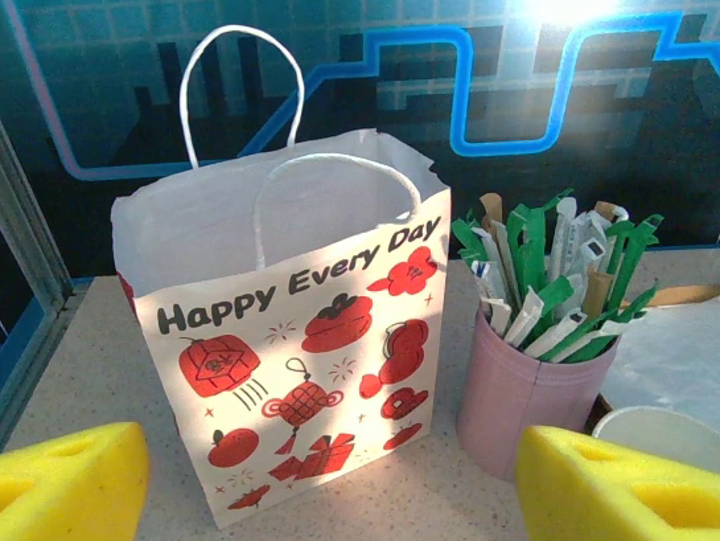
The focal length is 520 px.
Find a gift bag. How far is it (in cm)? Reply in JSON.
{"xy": [283, 271], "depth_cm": 28.7}
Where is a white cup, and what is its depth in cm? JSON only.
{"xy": [663, 433], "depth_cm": 31.5}
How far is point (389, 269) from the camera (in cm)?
34.1
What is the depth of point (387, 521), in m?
0.426
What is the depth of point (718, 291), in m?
0.551
